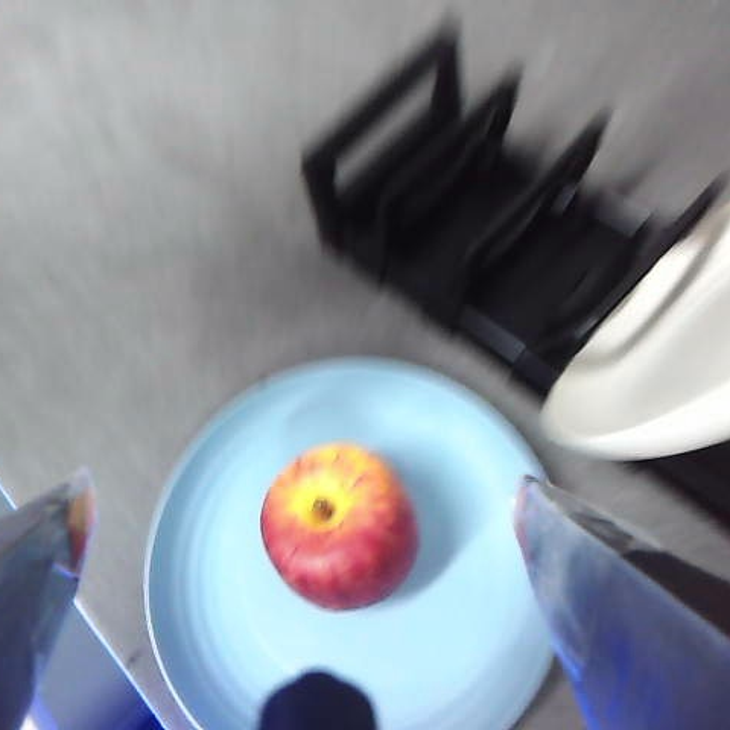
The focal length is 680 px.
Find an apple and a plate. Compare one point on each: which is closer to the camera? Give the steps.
Apple: pixel (338, 525), depth: about 28.9 cm
Plate: pixel (464, 639), depth: about 32.3 cm
Compare the depths: 28.9 < 32.3
Answer: apple
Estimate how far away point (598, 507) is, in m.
0.34
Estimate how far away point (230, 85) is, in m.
0.52
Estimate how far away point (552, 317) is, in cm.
37.6
